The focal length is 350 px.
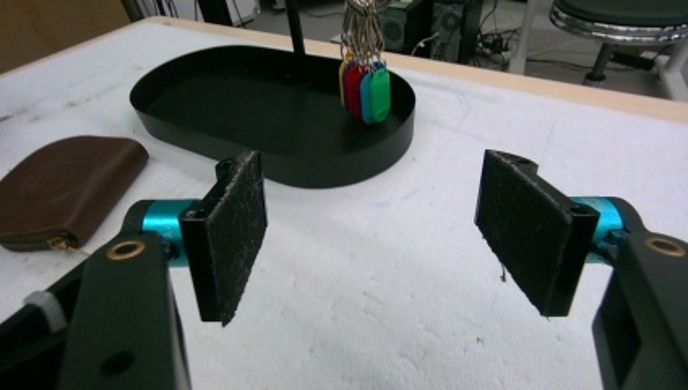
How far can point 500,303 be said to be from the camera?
191mm

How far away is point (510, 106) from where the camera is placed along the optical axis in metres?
0.33

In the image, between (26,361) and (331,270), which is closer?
(26,361)

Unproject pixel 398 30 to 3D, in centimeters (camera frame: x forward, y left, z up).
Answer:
(148.9, -23.1, 69.6)

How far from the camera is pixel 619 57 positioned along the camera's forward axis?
159.3 cm

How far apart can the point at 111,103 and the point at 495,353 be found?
0.45m

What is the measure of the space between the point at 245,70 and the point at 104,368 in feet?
1.39

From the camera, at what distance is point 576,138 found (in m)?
0.28

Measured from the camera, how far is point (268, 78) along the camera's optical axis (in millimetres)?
404

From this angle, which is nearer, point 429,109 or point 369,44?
point 369,44

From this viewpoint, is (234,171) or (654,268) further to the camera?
(234,171)

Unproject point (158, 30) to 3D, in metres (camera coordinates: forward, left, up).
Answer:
(0.582, 0.309, 0.273)

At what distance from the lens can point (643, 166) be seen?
25.5 cm

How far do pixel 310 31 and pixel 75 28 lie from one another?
4.139 feet

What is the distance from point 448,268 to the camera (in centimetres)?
20.9

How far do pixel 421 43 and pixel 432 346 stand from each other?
1.62 metres

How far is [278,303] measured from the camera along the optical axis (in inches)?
7.99

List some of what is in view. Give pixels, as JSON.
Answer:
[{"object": "tray", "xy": [202, 122]}]
